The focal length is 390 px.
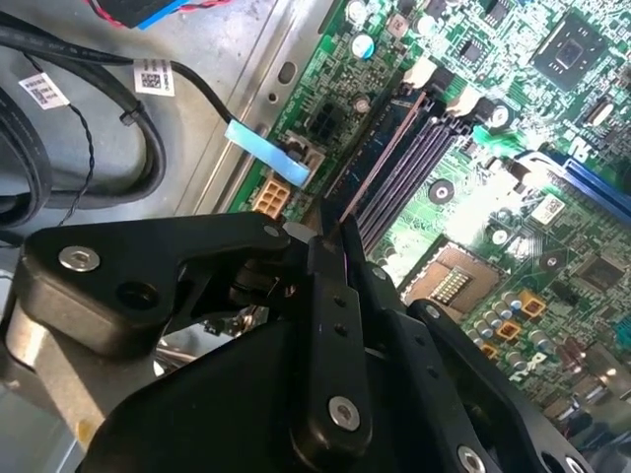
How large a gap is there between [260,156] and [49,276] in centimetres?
9.7

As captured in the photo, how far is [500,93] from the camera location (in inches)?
6.26

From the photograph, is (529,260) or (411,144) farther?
(529,260)

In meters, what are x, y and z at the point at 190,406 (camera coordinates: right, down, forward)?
(-0.019, 0.027, 0.060)

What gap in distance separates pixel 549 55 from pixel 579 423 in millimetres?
210

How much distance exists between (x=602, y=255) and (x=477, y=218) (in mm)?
74

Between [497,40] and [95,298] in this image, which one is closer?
[95,298]

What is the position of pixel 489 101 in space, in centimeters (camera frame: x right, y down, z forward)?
(6.4, -4.9, 14.2)

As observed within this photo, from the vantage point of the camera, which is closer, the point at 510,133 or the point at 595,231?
the point at 510,133

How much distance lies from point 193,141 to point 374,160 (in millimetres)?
82

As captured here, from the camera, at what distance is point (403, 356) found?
0.274ft

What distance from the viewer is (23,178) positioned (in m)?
0.175

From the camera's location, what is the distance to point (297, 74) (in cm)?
16.0

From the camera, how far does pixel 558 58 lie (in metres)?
0.154

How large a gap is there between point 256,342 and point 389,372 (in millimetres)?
30

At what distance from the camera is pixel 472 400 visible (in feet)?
0.306

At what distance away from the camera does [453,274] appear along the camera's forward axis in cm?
19.8

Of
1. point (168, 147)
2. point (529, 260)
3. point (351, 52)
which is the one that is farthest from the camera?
point (529, 260)

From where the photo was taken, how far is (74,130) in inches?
6.75

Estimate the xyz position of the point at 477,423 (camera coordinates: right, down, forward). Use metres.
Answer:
(0.038, 0.044, 0.091)

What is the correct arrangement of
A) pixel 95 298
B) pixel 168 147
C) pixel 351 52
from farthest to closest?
pixel 168 147, pixel 351 52, pixel 95 298

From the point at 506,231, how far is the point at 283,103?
122 millimetres

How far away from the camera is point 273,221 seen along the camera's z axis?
11.9cm
